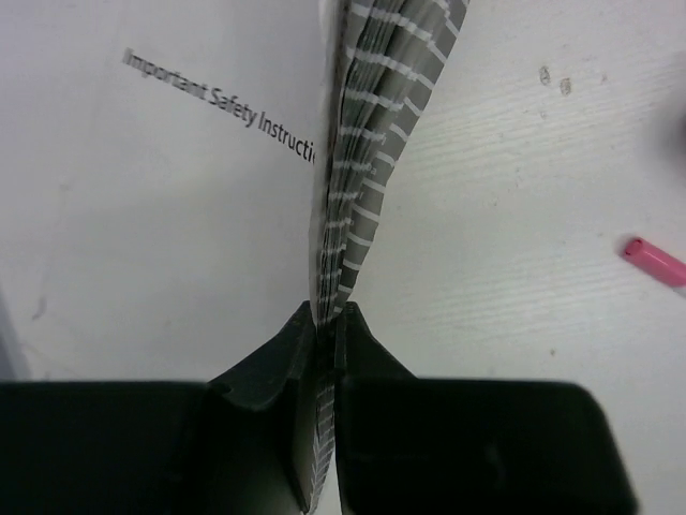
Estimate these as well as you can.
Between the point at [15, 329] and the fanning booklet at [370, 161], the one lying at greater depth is the point at [15, 329].
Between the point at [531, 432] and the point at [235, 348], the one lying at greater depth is the point at [235, 348].
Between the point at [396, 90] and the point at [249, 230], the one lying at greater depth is the point at [249, 230].
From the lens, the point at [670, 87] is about 18.5 cm away.
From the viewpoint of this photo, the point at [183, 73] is 19.5 cm away.
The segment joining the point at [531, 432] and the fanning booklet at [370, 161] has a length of 12.1 cm.
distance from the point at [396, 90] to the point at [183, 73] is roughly 11.6 cm
